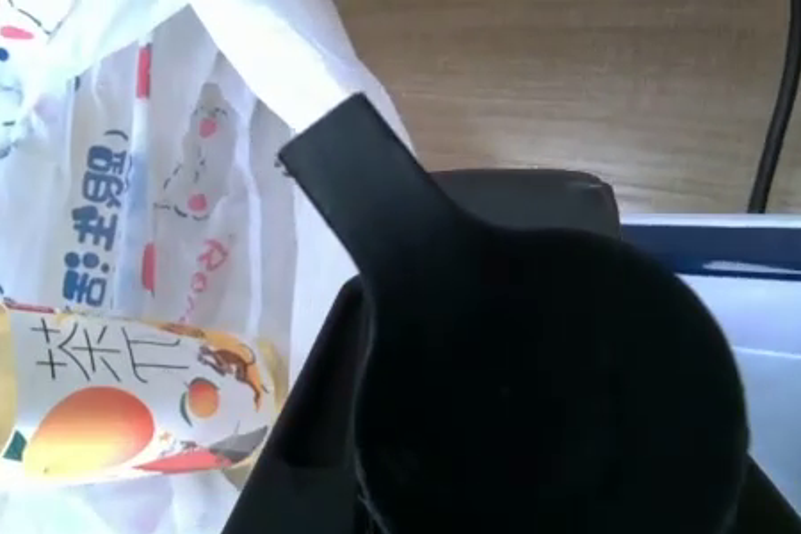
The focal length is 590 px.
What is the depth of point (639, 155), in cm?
21.7
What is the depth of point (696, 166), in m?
0.20
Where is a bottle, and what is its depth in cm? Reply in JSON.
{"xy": [18, 397], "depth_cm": 19.3}
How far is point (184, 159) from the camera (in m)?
0.34
